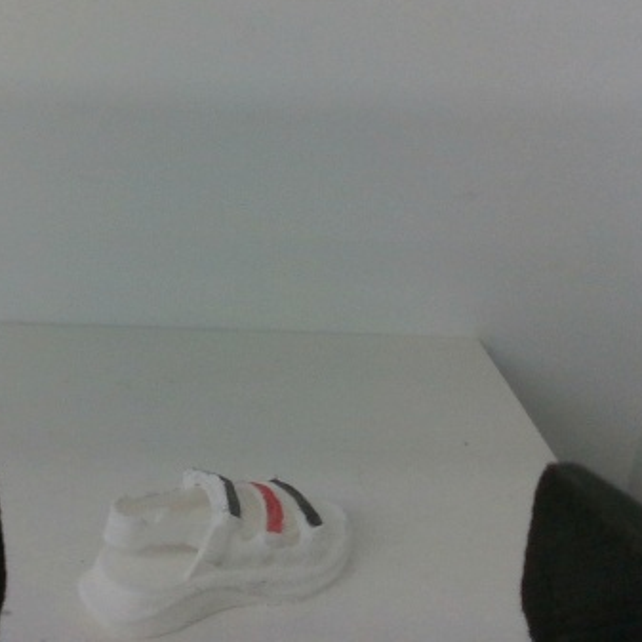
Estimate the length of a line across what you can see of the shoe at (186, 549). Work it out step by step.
Physical size: about 13.8 cm
Edge pixels: (82, 576), (342, 509)
Size in pixels = sqrt((342 - 82)^2 + (576 - 509)^2) = 268 px
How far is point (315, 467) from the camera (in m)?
0.492
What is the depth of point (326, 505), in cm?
45.0
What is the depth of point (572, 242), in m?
0.644
